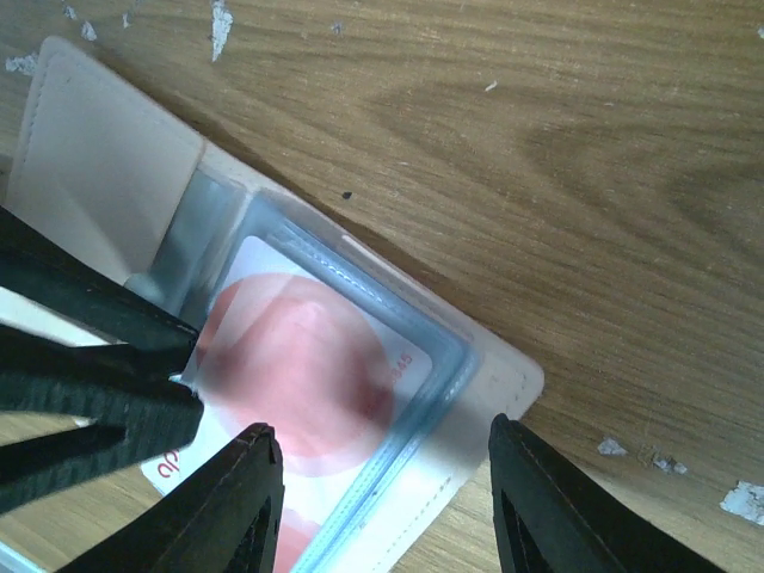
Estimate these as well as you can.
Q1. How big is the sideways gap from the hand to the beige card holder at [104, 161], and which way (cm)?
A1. It's 8.3cm to the left.

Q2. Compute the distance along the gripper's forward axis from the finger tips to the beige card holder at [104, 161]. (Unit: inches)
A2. Something like 2.7in.

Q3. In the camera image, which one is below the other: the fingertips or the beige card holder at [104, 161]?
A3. The fingertips appear below the beige card holder at [104, 161] in the camera image.

